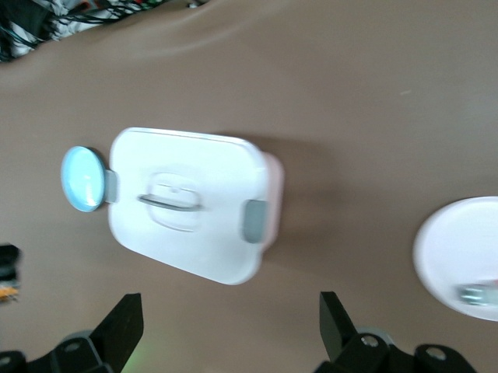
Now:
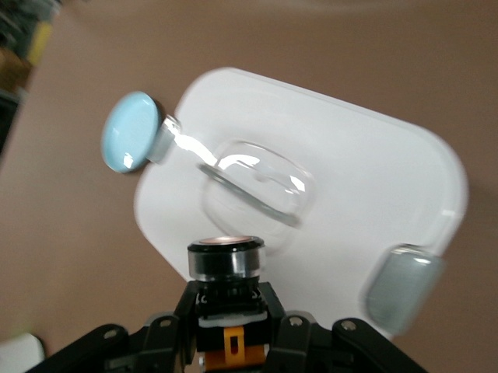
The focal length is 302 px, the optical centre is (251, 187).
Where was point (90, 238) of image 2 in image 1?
[91, 265]
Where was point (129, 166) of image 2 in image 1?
[94, 204]
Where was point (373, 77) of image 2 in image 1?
[227, 89]
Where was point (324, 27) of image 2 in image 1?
[185, 61]
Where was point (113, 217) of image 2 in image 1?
[101, 244]
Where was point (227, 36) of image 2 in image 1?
[122, 83]
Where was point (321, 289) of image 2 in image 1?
[222, 236]
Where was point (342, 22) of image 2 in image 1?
[195, 55]
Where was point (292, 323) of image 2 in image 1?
on the gripper
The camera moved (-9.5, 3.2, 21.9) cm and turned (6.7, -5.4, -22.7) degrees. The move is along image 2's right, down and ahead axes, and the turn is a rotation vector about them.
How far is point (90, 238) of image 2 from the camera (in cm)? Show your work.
Match in image 1: (91, 265)
Lens distortion: small
Corrected for the turn = (91, 265) rotated by (-6.7, 5.4, 22.7) degrees = (98, 236)
Parallax in x = 98 − 90 = 8 px, too small to triangulate
Depth by eye ≈ 66.1 cm
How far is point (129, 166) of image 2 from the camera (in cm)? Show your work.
Match in image 1: (94, 204)
Lens distortion: small
Corrected for the turn = (94, 204) rotated by (-6.7, 5.4, 22.7) degrees = (126, 183)
Parallax in y = 183 − 166 = 17 px
Pixels from centre = 183 − 187 = -4 px
Depth = (focal length × move down − pixels from centre × move ahead) ÷ parallax = (302 × 3.2 − (-4) × 21.9) ÷ 17 = (966.4 − (-87.6)) ÷ 17 = 1054 ÷ 17 = 62.0 cm
